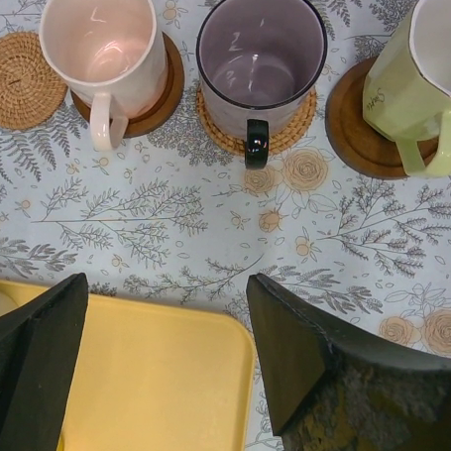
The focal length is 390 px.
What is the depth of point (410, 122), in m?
0.267
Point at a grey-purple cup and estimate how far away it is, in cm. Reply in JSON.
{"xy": [261, 43], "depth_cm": 32.1}
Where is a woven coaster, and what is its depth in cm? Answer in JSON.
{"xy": [19, 91], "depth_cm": 38.1}
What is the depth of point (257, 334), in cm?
13.7
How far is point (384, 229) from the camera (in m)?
0.335
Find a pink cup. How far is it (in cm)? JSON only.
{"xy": [100, 38], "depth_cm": 33.4}
